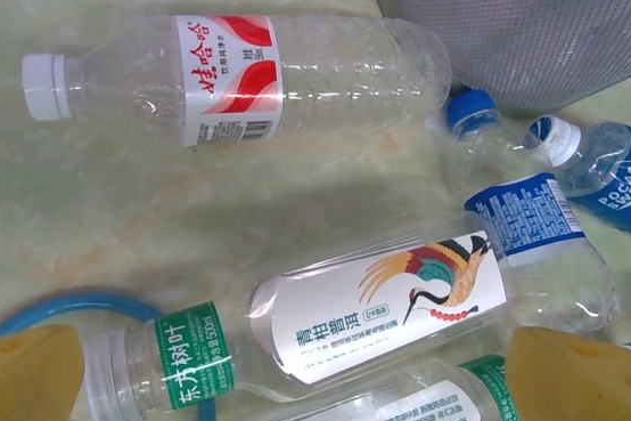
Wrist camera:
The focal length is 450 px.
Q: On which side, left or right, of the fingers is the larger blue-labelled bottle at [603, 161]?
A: Right.
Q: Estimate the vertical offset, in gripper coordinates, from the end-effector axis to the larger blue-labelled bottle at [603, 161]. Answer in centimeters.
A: Down by 5.6 centimeters.
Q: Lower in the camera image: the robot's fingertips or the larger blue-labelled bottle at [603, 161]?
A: The robot's fingertips.
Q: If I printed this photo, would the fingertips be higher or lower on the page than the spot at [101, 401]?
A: Higher.
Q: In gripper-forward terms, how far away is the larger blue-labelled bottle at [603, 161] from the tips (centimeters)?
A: 19.0 centimeters.
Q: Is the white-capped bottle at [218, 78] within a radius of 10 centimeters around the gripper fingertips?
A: No.
